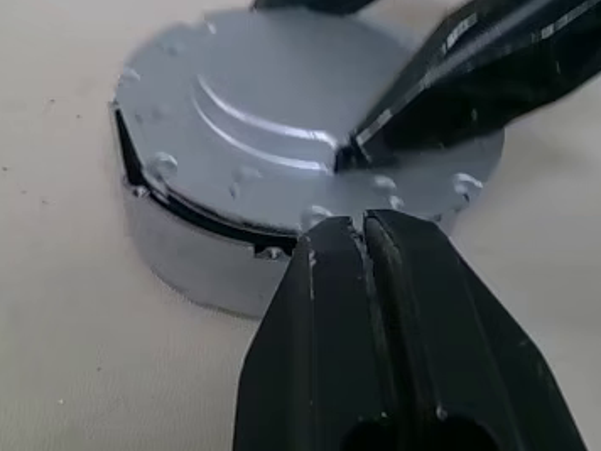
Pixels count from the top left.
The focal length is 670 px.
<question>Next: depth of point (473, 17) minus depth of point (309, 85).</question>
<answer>That's about -26 mm.</answer>
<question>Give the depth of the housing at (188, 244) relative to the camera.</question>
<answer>Maybe 132 mm.</answer>
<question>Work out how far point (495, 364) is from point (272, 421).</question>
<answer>approx 22 mm</answer>
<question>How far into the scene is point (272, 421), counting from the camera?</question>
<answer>Approximately 63 mm.</answer>
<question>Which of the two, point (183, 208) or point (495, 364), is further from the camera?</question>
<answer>I'd go with point (183, 208).</answer>
